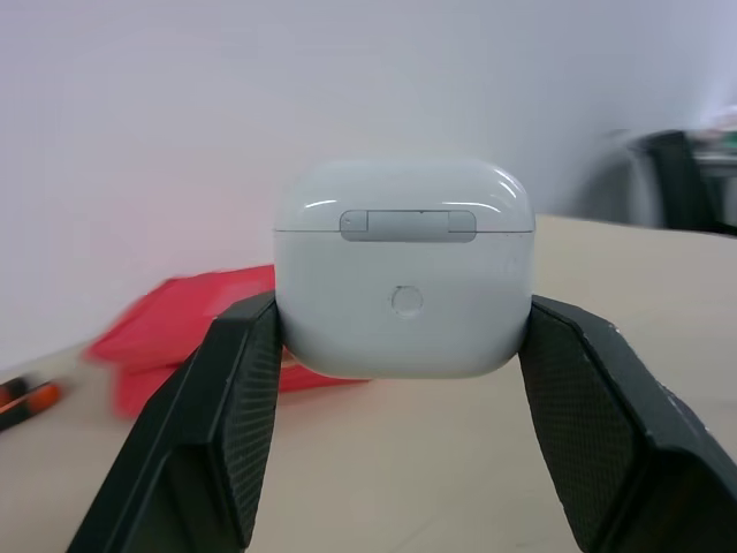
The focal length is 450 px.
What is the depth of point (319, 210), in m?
0.088
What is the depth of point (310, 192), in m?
0.089
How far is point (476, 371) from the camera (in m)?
0.090
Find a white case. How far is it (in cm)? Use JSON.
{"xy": [403, 262], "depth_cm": 8.8}
